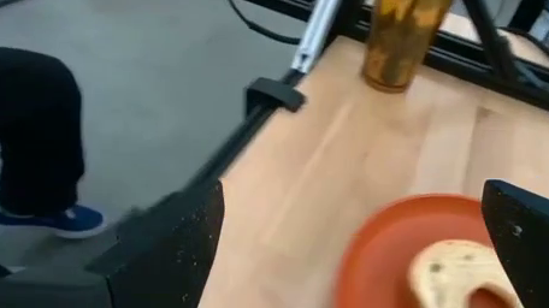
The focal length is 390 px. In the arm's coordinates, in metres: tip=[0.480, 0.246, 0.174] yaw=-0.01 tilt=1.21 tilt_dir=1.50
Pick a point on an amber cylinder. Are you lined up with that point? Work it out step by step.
Amber cylinder: pixel (411, 10)
Where the gripper would land, going straight down: below the image
Gap right in the image ≈ 0.090 m
Gap up in the image ≈ 0.303 m
Image right, in the arm's axes = (cos(yaw), sin(yaw)) = (cos(-0.01), sin(-0.01)) = (1.000, -0.010)
Image up, in the arm's axes = (-sin(yaw), cos(yaw)) = (0.010, 1.000)
Move = gap right × image right + gap up × image up = 0.090 × (1.000, -0.010) + 0.303 × (0.010, 1.000) = (0.093, 0.302) m
New position = tip + move = (0.480, 0.246) + (0.093, 0.302) = (0.573, 0.548) m
Length of the move = √(0.093² + 0.302²) = 0.316 m
Lined up (within 0.02 m)? 0.316 ≥ 0.02, so no
